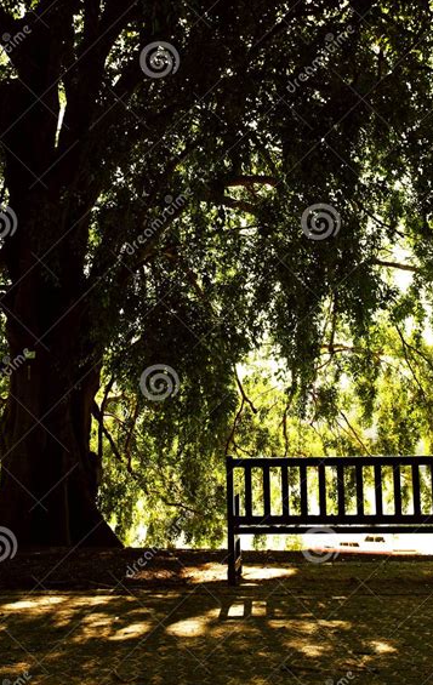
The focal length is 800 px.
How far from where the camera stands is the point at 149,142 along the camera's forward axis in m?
8.54

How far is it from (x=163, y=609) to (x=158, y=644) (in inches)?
40.0

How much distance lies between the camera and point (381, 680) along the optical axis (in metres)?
4.34

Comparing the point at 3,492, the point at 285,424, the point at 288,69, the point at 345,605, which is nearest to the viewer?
the point at 345,605

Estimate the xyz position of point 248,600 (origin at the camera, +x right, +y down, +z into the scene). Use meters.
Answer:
(0.25, 2.04, 6.42)

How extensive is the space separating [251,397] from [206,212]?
538 centimetres

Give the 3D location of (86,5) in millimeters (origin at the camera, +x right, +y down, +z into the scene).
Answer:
(-1625, -4221, 9953)

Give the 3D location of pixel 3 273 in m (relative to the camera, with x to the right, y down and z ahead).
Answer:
(-3.23, -1.05, 12.20)

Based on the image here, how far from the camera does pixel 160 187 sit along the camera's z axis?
8.73 meters

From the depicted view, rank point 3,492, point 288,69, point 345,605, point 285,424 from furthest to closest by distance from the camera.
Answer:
point 285,424
point 3,492
point 288,69
point 345,605

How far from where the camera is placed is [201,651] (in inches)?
196

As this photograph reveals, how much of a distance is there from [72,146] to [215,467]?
707 cm

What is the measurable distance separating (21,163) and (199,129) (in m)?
2.89

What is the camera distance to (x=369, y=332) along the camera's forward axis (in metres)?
12.7

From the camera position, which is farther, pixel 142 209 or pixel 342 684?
pixel 142 209

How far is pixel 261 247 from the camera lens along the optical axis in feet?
34.0

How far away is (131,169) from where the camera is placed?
8.74 meters

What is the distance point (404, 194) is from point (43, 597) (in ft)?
22.3

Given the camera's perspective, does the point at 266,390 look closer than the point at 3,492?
No

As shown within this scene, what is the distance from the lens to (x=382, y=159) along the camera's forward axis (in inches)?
379

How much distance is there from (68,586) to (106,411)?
9.38 m

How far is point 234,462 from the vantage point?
23.4ft

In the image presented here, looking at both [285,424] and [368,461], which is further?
[285,424]
